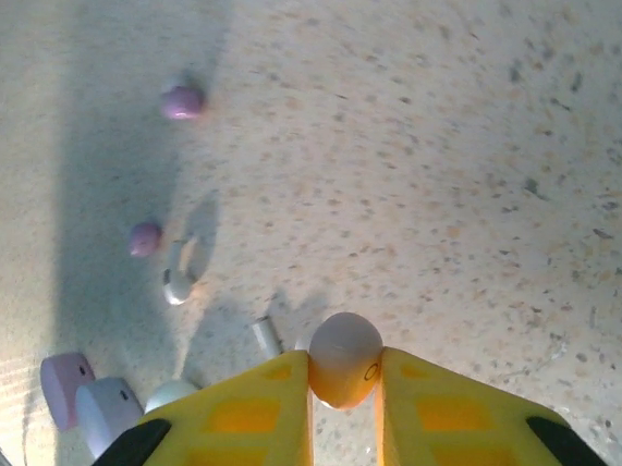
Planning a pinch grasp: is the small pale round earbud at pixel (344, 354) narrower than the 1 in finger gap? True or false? True
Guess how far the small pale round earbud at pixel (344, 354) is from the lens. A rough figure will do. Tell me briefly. Looks like 3 in.
